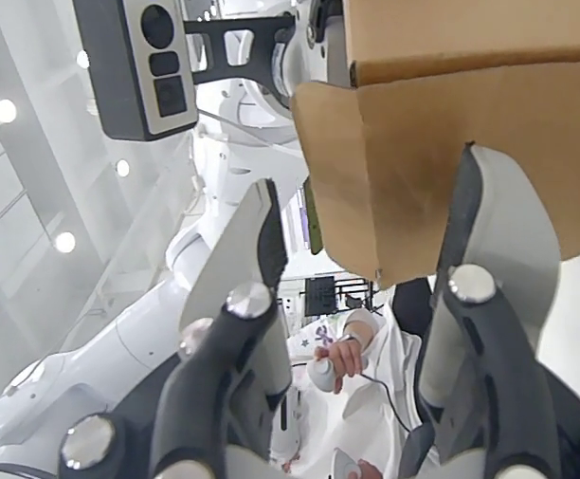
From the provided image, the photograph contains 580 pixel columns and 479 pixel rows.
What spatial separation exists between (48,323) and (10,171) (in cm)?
161.8

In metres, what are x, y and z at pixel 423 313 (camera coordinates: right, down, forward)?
(0.251, 0.141, 0.851)

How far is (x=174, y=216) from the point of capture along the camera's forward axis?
22.998ft

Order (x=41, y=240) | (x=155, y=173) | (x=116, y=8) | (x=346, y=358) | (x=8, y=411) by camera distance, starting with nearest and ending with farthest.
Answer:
(x=116, y=8) < (x=8, y=411) < (x=346, y=358) < (x=41, y=240) < (x=155, y=173)

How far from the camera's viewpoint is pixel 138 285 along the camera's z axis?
249.79 inches

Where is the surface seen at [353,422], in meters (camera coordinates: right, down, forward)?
(0.122, 0.354, 0.909)

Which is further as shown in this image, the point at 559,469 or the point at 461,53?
the point at 461,53

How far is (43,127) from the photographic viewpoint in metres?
4.86

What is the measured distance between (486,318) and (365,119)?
0.06m

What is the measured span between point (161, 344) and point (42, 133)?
5.03 meters

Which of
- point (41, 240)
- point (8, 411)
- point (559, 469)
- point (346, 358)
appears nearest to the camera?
point (559, 469)

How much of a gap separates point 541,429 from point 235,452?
42 millimetres

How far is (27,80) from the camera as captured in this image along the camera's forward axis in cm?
467.9

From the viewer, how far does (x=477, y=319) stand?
0.07m

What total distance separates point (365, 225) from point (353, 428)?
86.1 centimetres

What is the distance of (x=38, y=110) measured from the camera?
15.748ft

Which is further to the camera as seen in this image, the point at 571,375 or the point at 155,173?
the point at 155,173

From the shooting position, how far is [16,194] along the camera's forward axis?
4980 millimetres

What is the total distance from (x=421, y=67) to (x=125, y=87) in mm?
144

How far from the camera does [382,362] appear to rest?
0.93m

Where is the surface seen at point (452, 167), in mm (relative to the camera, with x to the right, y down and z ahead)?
(44, -19, 117)

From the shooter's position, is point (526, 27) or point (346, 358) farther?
point (346, 358)

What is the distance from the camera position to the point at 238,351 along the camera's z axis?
3.28 inches
